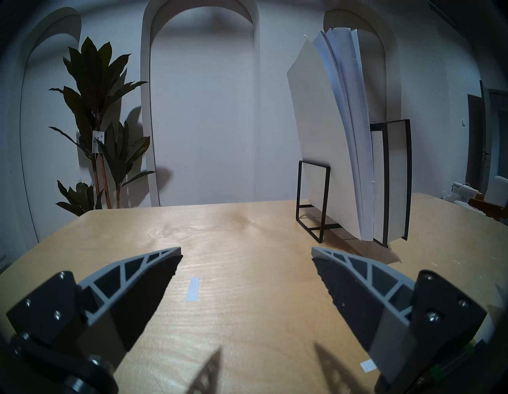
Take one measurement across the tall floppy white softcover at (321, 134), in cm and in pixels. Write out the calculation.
True span ~ 28.9 cm
Edges: (303, 45), (339, 223)
Span in the image = sqrt((339 - 303)**2 + (223 - 45)**2) = 182 px
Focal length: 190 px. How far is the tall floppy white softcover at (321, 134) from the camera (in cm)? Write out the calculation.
Depth = focal length * true span / span in the image = 190 * 28.9 / 182 = 30.2 cm
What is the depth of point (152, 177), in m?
1.38
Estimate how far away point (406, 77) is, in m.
1.43
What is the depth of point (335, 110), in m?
0.24
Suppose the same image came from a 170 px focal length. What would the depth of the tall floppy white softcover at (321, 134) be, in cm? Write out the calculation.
Depth = focal length * true span / span in the image = 170 * 28.9 / 182 = 27.0 cm
